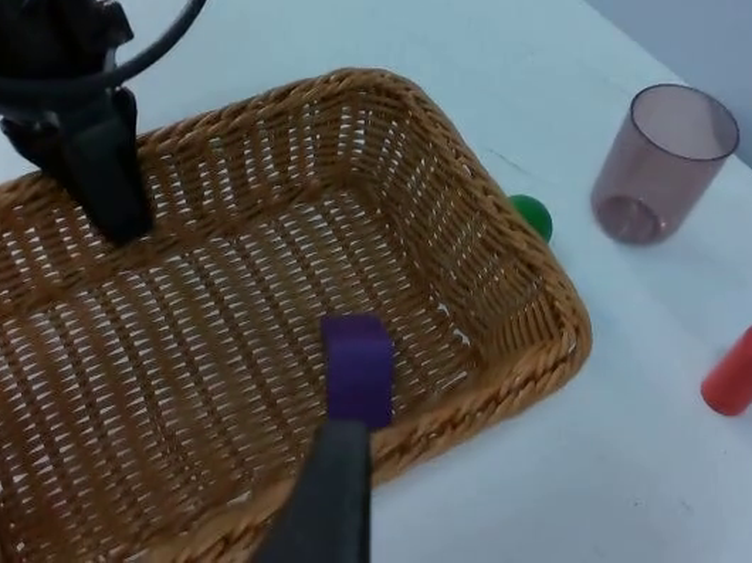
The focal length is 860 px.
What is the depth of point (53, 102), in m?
0.359
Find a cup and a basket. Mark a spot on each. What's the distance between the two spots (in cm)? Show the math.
Cup: pixel (666, 160), depth ≈ 55.1 cm
Basket: pixel (511, 294), depth ≈ 46.4 cm
Gap across the image ≈ 13.9 cm
Depth gap = 55.1 − 46.4 = 8.7 cm
Straight-line distance = √(gap across the image² + depth gap²) = √(13.9² + 8.7²) = 16.4 cm
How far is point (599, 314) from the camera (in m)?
0.579
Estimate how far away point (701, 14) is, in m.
0.709
